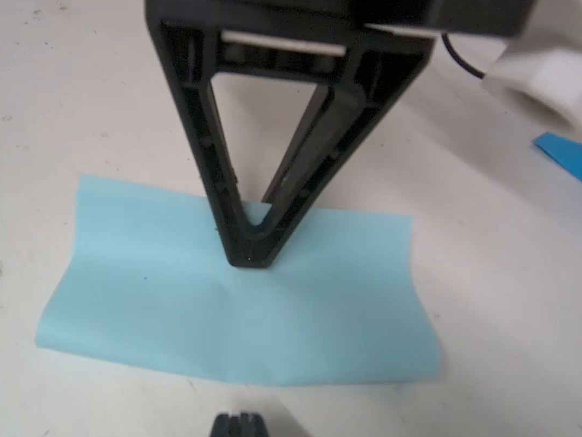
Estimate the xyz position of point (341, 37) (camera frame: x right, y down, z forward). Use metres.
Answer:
(0.011, -0.038, 0.086)

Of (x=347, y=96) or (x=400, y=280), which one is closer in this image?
(x=347, y=96)

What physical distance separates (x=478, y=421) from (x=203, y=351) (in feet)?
0.284

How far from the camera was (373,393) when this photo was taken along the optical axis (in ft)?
0.390

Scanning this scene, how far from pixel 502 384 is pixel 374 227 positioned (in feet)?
0.206

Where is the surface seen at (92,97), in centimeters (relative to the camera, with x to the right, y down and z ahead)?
(-9.9, -5.6, 16.8)

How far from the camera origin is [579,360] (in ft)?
0.466

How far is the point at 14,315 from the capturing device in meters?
0.104

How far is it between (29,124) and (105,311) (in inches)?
3.89

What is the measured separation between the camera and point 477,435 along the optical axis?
11.9 centimetres

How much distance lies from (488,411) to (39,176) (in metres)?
0.179

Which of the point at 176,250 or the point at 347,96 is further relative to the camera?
the point at 176,250

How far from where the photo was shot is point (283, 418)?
0.355 feet

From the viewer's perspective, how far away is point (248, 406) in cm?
10.7

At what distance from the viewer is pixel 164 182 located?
147 mm

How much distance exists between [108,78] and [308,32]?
141 mm

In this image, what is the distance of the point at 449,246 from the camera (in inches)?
6.26

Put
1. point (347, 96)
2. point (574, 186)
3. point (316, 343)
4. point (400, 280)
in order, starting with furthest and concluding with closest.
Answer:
point (574, 186), point (400, 280), point (316, 343), point (347, 96)

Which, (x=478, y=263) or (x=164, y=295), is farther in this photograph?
(x=478, y=263)

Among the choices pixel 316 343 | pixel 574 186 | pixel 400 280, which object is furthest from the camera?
pixel 574 186

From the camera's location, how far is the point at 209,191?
10.6 centimetres

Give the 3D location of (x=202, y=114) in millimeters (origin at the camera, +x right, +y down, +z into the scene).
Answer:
(-23, -25, 92)

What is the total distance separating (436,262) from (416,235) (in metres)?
0.013
